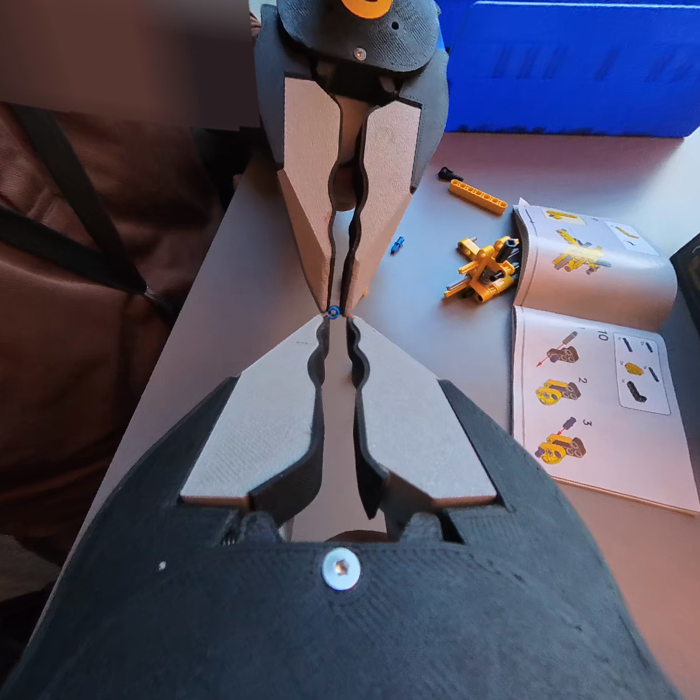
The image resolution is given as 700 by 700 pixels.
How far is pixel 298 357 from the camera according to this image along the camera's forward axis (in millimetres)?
104

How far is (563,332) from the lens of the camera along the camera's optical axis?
233 millimetres

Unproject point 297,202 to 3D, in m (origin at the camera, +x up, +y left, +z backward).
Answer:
(0.065, 0.023, -0.139)

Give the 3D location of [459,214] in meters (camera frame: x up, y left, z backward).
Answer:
(0.122, -0.098, -0.293)

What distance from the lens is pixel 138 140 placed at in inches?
8.89

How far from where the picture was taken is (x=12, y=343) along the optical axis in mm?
164

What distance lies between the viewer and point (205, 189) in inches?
11.42

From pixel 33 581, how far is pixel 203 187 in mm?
1064

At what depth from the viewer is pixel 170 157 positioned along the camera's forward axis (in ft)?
0.823

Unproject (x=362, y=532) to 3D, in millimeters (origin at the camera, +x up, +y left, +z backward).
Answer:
(-99, -7, -176)

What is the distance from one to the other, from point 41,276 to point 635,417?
0.362 m

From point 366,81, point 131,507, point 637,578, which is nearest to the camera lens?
point 131,507

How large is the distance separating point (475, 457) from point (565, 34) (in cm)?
37.6

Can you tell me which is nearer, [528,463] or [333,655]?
[333,655]

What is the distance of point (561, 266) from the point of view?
23.6 cm

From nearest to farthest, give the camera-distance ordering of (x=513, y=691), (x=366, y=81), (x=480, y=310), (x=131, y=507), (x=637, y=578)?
(x=513, y=691) < (x=131, y=507) < (x=366, y=81) < (x=637, y=578) < (x=480, y=310)

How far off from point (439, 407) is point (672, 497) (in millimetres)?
201

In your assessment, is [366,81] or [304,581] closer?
[304,581]

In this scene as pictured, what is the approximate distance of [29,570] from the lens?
0.769m

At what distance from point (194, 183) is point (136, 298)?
120 millimetres

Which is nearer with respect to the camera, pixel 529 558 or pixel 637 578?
pixel 529 558

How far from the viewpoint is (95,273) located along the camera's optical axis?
0.199m

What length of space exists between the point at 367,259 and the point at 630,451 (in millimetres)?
198
